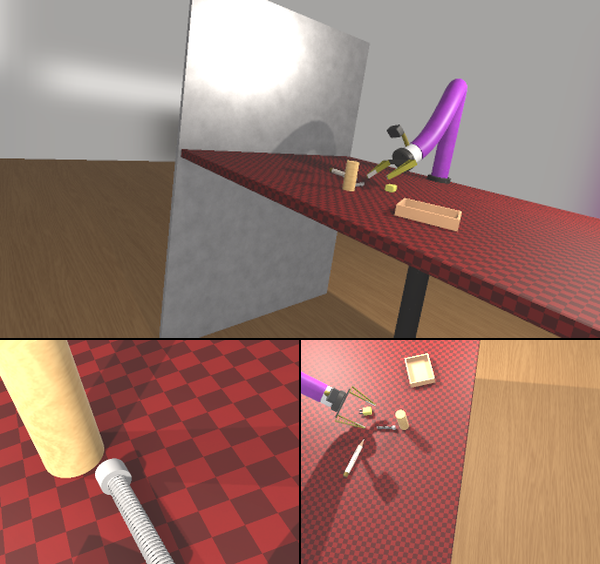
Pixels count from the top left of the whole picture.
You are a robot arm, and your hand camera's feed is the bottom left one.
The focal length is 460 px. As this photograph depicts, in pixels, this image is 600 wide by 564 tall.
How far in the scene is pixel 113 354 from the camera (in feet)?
1.024

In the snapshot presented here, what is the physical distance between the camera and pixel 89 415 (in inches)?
8.83

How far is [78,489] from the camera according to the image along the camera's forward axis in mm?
230

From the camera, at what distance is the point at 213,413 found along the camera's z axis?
251 millimetres

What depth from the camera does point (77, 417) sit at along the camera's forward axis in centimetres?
21.6

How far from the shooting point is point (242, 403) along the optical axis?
25.3 cm
